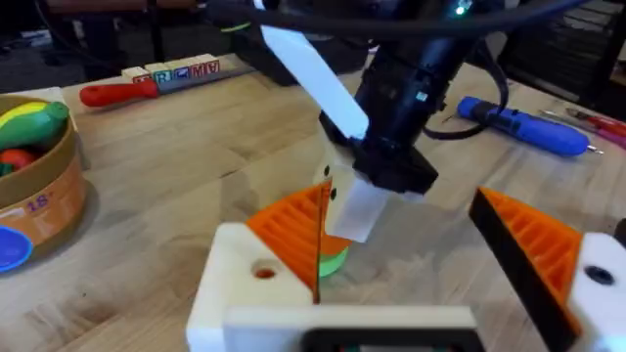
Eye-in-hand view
Q: Range to the point at column 171, row 50?
A: 559.6 centimeters B: 266.1 centimeters C: 60.2 centimeters D: 126.5 centimeters
A: B
Q: Hey, which is nearer the camera, the point at column 79, row 214 or the point at column 235, row 95?
A: the point at column 79, row 214 B: the point at column 235, row 95
A: A
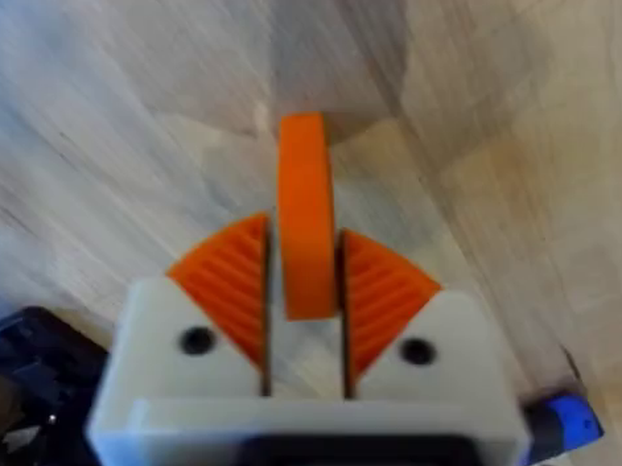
Q: Range to the point at column 491, row 411?
A: 7.5 centimeters B: 19.0 centimeters C: 4.7 centimeters D: 11.9 centimeters
A: D
Q: Hey, which is nearer the camera, the point at column 173, row 13 or the point at column 390, row 168?
A: the point at column 173, row 13 B: the point at column 390, row 168
A: A
